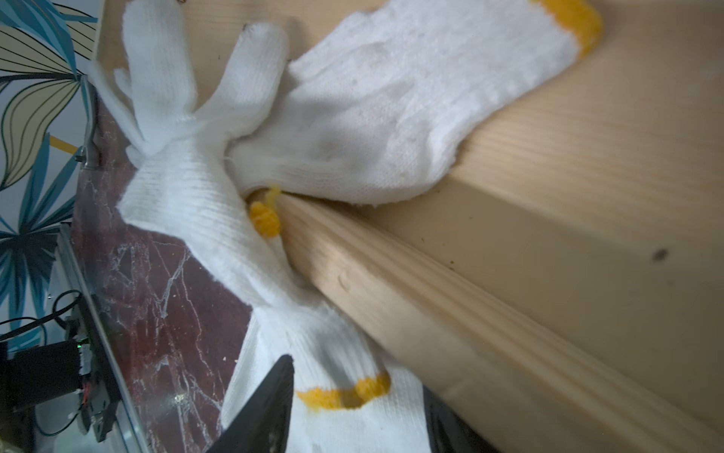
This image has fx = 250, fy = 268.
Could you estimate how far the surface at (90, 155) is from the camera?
370 millimetres.
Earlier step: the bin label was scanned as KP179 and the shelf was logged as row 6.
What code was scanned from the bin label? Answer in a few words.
KP179
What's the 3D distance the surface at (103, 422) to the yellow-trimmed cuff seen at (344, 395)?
398 millimetres.
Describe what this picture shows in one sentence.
White knitted gloves with yellow trim lie in and hang over the edge of a light wooden box on a dark reddish marbled surface, with a leaf pattern in the background.
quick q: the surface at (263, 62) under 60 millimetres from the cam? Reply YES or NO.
NO.
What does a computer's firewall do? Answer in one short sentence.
It monitors and filters network traffic to block unwanted connections.
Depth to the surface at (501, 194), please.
91 millimetres.
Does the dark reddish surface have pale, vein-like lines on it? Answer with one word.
Yes
